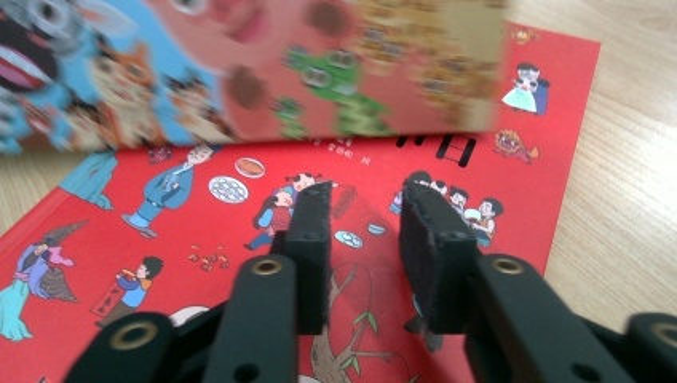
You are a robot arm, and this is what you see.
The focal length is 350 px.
The camera is separated from point (332, 110) by 13.0 centimeters.
The camera is separated from point (344, 273) by 11.2 centimeters.
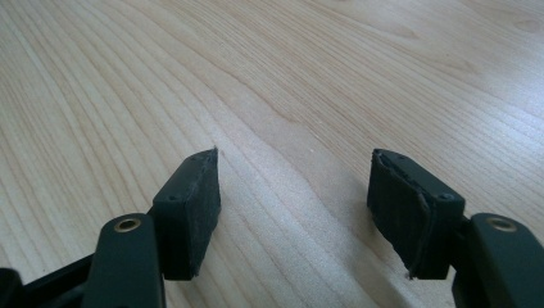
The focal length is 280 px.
The camera is separated from point (380, 286) by 9.3 centimeters.
The camera is separated from point (239, 105) by 13.3 centimeters.
